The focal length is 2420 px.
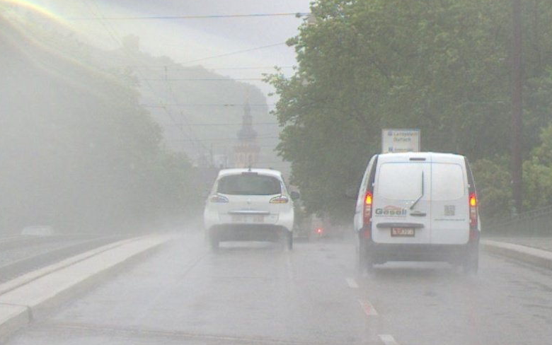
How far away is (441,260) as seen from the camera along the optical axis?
34226 millimetres

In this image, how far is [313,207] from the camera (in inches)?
1888

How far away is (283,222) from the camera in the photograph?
47.6 metres

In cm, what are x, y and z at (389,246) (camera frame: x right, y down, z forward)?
(158, 103, 3380)

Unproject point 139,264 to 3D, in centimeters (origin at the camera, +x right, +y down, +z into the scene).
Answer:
(-192, 128, 3411)

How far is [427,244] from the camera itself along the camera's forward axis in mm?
34032

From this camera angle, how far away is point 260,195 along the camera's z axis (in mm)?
47522

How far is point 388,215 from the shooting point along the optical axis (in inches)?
1341

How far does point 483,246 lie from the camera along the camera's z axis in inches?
1342

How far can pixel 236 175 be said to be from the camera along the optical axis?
1882 inches

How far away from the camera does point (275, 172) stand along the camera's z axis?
47.8m

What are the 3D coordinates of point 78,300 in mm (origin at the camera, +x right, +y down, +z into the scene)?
(-2027, 1314, 24970)
